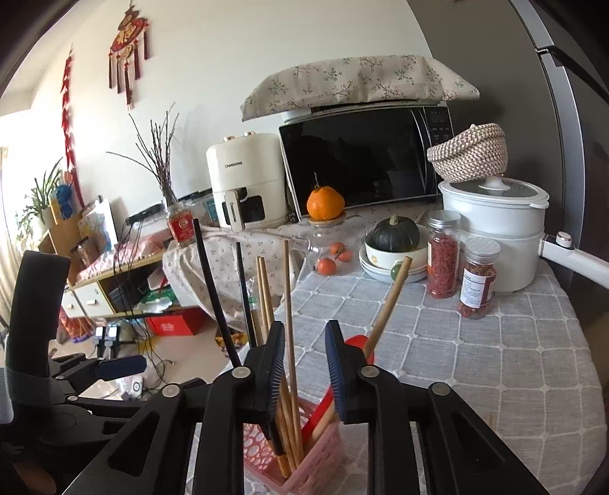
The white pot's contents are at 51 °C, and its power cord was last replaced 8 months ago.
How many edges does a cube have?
12
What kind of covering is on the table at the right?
A grey checked tablecloth
what is distance between pixel <144, 342> and the pink holder at <316, 453>
Answer in m. No need to be exact. Answer in JSON.
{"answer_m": 1.18}
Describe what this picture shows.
Black gripper jaws reach toward a pink holder of chopsticks and utensils, with a cloth-covered table behind it holding jars, pumpkins, a white pot and a microwave in a home.
Looking at this photo, what's the depth of the pink holder at <316, 453>, in m? No need to be exact. Answer in JSON.
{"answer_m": 0.12}
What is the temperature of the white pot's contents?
51 °C
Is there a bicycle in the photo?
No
